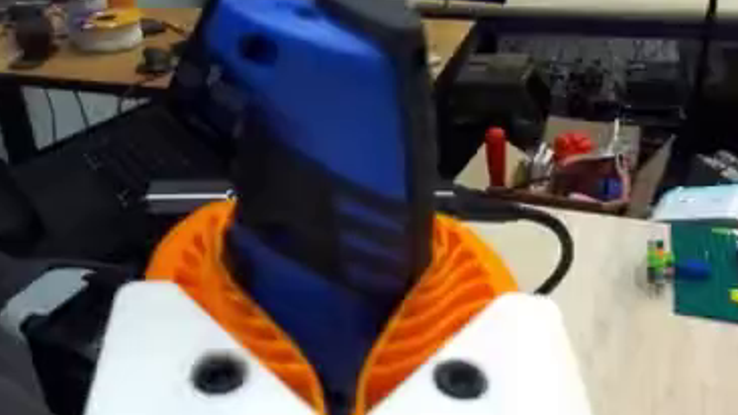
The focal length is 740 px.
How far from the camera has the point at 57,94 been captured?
9.065 feet

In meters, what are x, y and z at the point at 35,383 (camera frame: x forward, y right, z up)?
(0.405, -0.186, -0.098)

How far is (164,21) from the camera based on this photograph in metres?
2.07

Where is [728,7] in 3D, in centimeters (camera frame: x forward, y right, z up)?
(191.4, 90.7, 50.9)

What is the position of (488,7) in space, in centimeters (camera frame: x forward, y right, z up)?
(201.6, 32.3, 54.7)

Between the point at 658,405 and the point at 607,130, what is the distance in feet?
2.30

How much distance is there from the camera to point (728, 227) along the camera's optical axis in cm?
83.8

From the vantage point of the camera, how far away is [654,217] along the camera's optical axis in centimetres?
91.2

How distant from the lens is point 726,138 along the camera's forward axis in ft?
6.93

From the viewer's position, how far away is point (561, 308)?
71.6cm

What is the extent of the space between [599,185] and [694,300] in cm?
39.2

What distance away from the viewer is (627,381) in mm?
631

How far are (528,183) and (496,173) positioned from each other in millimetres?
85

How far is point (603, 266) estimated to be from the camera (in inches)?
30.53

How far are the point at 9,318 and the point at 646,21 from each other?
189.0 centimetres

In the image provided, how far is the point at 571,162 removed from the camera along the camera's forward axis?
3.676 ft

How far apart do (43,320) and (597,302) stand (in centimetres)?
51.5

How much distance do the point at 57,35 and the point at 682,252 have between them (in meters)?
1.78
